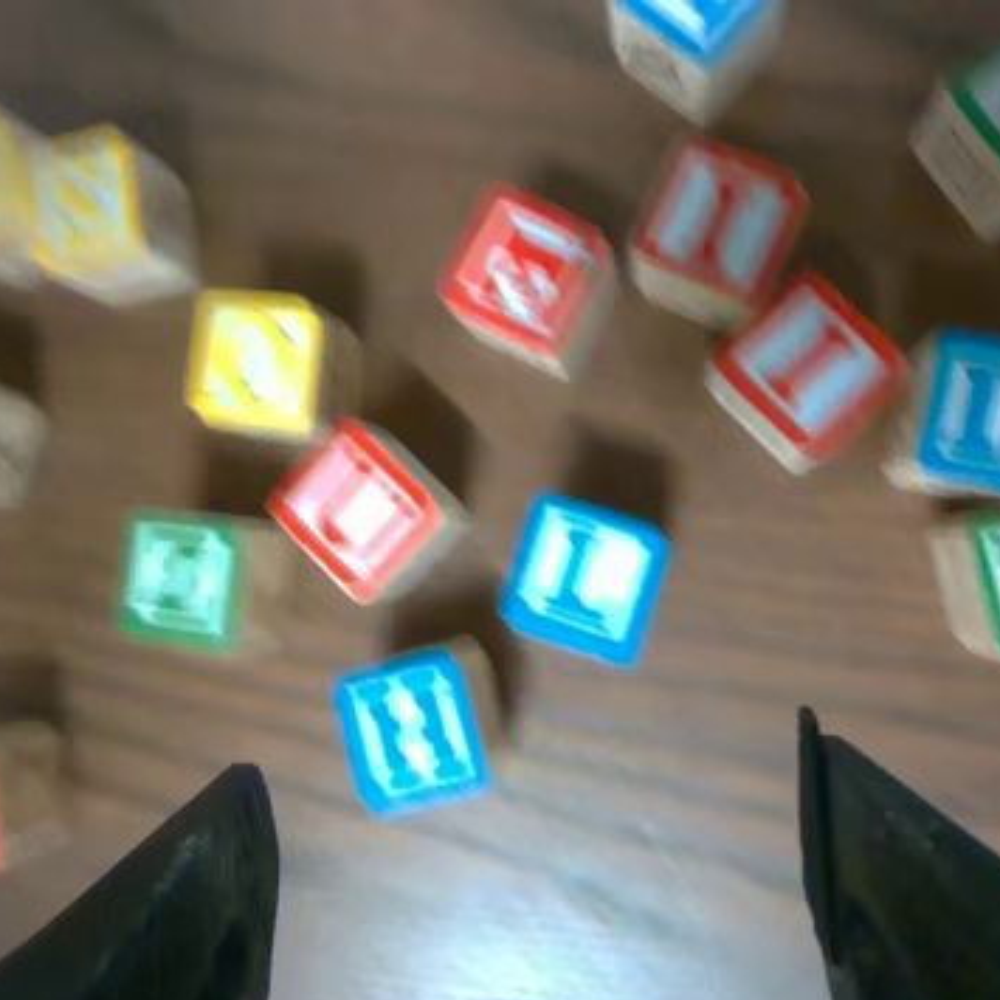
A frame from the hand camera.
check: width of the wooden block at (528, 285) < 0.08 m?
yep

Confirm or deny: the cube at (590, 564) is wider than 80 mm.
nope

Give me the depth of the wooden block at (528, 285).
21 cm

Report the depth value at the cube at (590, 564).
20 cm

